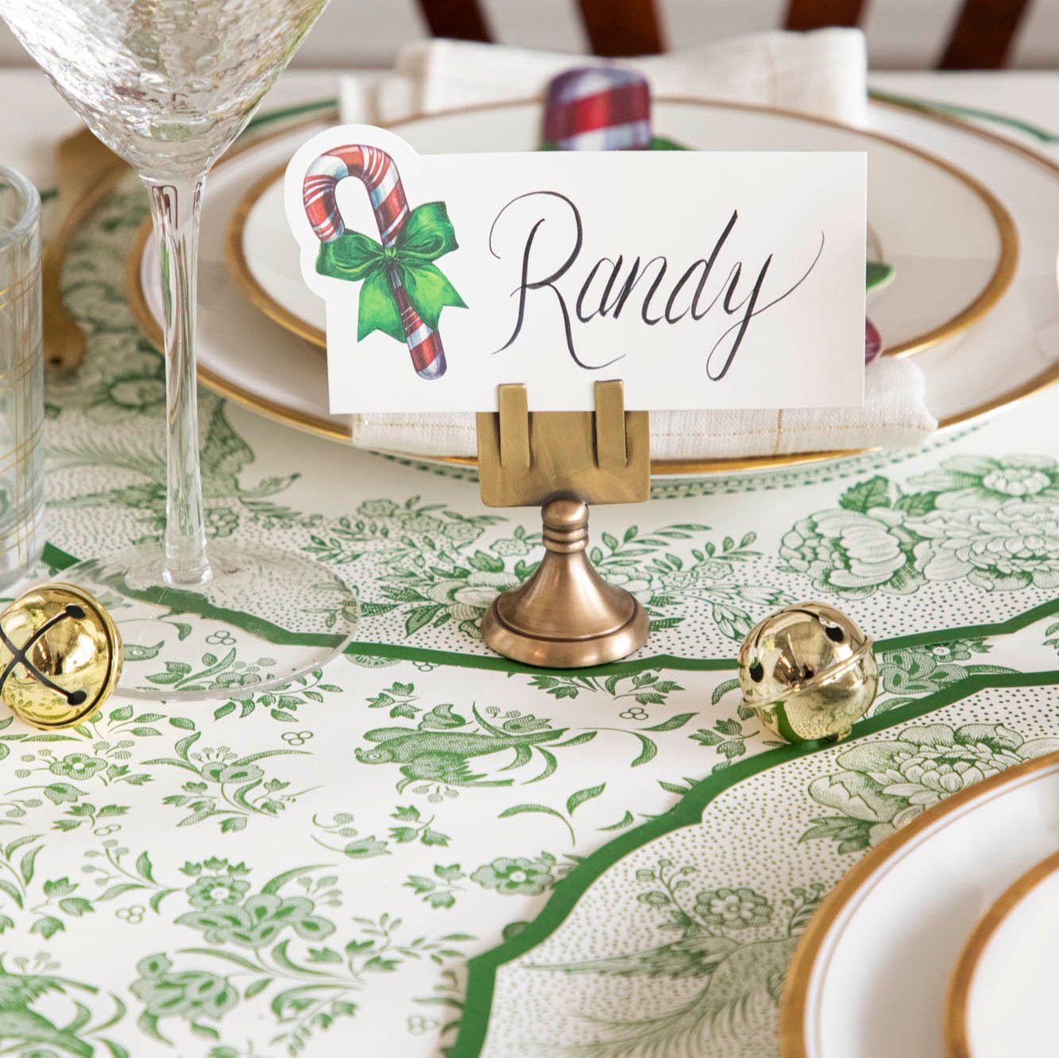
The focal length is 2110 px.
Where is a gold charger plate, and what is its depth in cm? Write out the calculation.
Pixel: (658, 469)
Edges: (144, 330), (1053, 368)
Size in pixels = √((1053 − 144)² + (368 − 330)²) = 910 px
Actual size ≈ 23.4 cm
Distance = focal length × actual size / size in pixels = 2110 × 23.4 / 910 = 54.3 cm
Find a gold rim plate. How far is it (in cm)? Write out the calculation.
Pixel: (898, 349)
Edges: (231, 229), (1013, 229)
Size in pixels = 1013 − 231 = 782 px
Actual size ≈ 21.0 cm
Distance = focal length × actual size / size in pixels = 2110 × 21.0 / 782 = 56.7 cm
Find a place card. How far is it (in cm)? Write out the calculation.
Pixel: (581, 273)
Edges: (301, 260), (860, 286)
Size in pixels = √((860 − 301)² + (286 − 260)²) = 560 px
Actual size ≈ 12.6 cm
Distance = focal length × actual size / size in pixels = 2110 × 12.6 / 560 = 47.5 cm
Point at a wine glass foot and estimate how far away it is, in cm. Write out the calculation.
Pixel: (222, 622)
Edges: (63, 577), (355, 626)
Size in pixels = √((355 − 63)² + (626 − 577)²) = 296 px
Actual size ≈ 7.2 cm
Distance = focal length × actual size / size in pixels = 2110 × 7.2 / 296 = 51.3 cm
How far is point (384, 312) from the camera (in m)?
0.47
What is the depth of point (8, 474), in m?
0.52
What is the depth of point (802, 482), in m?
0.57
